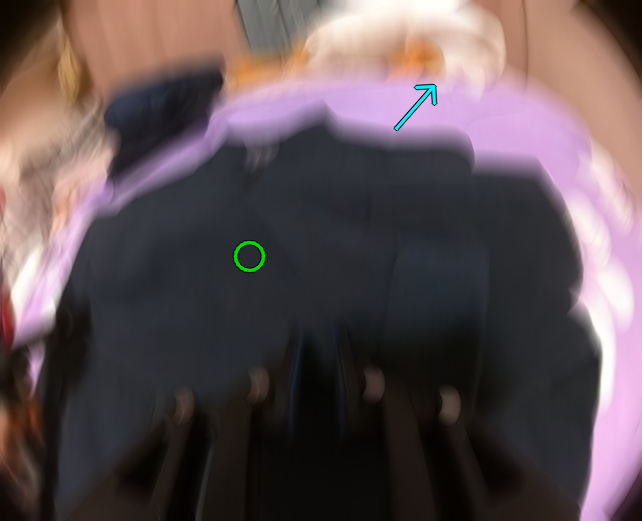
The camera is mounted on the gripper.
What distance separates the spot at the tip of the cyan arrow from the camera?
301 millimetres

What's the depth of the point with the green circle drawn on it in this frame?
138 millimetres

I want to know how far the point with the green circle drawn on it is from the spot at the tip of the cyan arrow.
424 millimetres

